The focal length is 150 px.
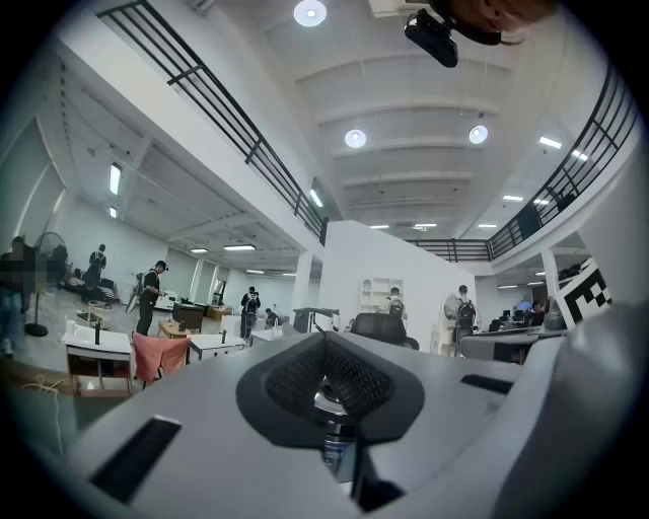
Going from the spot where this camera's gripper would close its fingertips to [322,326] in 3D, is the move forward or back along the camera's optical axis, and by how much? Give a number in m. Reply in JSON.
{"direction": "forward", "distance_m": 2.462}

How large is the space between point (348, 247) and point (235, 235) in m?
3.08

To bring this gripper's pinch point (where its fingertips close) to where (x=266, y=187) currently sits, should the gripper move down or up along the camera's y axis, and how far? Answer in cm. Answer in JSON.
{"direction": "up", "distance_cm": 114.3}

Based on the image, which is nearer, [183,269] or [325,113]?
[325,113]

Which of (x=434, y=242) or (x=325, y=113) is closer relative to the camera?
(x=325, y=113)

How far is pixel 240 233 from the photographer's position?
3.56 metres

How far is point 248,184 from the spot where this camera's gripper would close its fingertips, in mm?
2360

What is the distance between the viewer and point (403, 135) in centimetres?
386.8

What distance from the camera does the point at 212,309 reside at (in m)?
4.97

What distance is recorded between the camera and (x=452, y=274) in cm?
306.6

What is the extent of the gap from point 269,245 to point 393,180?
5181 millimetres

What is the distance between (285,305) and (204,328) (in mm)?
2924

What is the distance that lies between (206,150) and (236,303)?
225.98 inches

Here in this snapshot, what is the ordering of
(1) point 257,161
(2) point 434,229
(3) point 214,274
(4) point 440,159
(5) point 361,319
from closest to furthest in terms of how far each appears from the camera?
(5) point 361,319 → (1) point 257,161 → (4) point 440,159 → (3) point 214,274 → (2) point 434,229

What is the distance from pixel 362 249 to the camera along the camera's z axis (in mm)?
4103

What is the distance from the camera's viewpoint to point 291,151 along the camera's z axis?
136.92 inches

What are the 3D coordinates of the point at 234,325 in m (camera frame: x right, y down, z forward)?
(-2.597, 2.115, 3.922)

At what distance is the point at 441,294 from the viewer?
3.01 m

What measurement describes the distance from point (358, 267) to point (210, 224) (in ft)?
12.39

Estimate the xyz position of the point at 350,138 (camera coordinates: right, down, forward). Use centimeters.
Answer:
(72.0, -304.8, 342.7)

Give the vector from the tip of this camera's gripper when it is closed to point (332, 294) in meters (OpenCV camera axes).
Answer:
(0.234, 1.003, 3.838)

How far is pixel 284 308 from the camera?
5.63m

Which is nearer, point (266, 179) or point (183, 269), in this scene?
point (266, 179)

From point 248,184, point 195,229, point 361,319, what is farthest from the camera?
point 195,229

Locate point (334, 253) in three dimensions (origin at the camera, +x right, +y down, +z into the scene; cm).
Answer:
(32.3, -1.4, 439.4)

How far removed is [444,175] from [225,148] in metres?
6.63

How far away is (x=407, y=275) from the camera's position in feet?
11.27
